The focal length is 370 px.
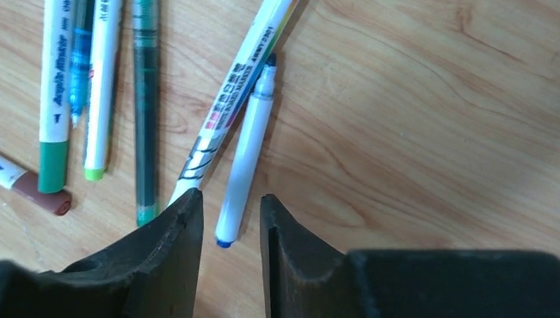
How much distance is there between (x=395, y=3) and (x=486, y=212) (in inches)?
3.15

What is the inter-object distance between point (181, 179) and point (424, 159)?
0.319ft

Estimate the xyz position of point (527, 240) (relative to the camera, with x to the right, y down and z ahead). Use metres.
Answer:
(0.087, 0.029, 0.139)

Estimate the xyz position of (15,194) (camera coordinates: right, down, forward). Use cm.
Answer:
(-15.7, 2.1, 20.3)

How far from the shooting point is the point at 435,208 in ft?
0.470

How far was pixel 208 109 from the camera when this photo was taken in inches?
6.05

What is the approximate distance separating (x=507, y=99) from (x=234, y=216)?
0.356ft

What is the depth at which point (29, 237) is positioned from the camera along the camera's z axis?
212 millimetres

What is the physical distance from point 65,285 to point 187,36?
0.404 feet

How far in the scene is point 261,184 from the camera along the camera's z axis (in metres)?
0.159

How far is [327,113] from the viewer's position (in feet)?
0.463

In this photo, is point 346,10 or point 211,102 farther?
point 211,102

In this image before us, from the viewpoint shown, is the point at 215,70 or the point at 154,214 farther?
the point at 154,214

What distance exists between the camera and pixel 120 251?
0.271 ft

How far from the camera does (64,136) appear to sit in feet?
0.566

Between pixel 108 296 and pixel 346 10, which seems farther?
pixel 346 10

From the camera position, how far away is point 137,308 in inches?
2.54

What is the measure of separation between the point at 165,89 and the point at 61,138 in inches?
2.51

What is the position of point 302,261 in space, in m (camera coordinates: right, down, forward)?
(0.004, 0.021, 0.078)

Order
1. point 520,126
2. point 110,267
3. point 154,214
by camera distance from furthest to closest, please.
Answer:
point 154,214 → point 520,126 → point 110,267

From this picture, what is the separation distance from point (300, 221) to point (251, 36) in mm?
78

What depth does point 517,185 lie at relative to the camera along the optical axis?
133mm

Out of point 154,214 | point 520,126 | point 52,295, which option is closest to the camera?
point 52,295
